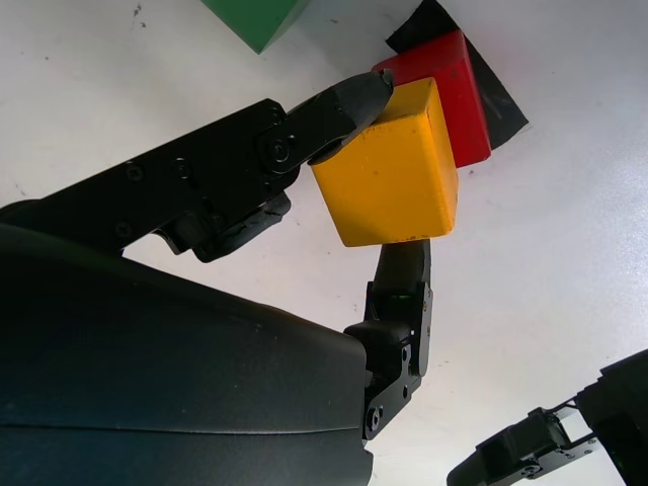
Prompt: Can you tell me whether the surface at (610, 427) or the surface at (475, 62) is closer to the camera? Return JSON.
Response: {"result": "surface at (610, 427)"}

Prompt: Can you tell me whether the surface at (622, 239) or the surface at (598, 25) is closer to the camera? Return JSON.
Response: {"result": "surface at (598, 25)"}

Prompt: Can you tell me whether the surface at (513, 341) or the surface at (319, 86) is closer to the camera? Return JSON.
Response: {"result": "surface at (319, 86)"}

